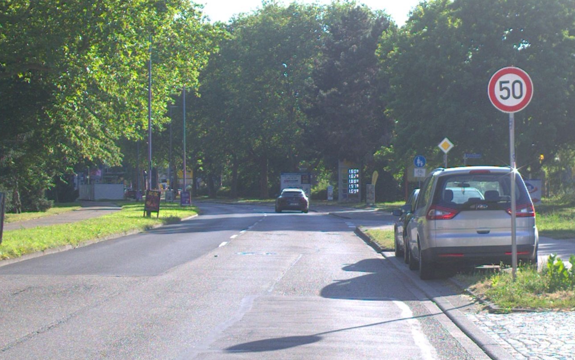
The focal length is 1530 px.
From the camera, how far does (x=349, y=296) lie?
1946cm

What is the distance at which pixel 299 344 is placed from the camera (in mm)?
13912

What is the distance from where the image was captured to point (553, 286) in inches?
744

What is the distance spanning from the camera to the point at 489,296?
62.1 ft

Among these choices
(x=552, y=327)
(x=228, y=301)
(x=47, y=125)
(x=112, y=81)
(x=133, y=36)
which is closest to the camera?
(x=552, y=327)

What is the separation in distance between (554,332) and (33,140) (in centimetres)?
5587

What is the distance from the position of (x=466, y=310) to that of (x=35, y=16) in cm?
4212

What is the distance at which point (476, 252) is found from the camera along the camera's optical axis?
74.0ft

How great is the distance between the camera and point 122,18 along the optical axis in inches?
2126

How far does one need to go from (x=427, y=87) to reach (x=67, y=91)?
21.0 metres

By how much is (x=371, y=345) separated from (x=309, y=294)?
6.44 meters

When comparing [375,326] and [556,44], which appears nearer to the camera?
[375,326]

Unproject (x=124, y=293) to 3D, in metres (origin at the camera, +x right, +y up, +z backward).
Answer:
(-2.09, -1.44, -19.78)

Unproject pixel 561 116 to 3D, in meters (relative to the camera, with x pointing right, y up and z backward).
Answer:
(13.60, 3.13, -75.60)

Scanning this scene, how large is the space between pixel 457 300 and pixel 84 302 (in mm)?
4593

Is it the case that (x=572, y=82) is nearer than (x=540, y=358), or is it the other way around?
(x=540, y=358)

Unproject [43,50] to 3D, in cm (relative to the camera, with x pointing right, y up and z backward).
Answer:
(-869, 458, -5482)

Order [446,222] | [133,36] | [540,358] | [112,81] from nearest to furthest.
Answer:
[540,358]
[446,222]
[133,36]
[112,81]

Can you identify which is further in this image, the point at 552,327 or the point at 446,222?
the point at 446,222

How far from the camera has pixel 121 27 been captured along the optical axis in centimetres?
5376

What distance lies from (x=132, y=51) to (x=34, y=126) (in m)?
16.9

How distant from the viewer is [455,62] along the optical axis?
76948mm

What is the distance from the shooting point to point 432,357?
42.0ft
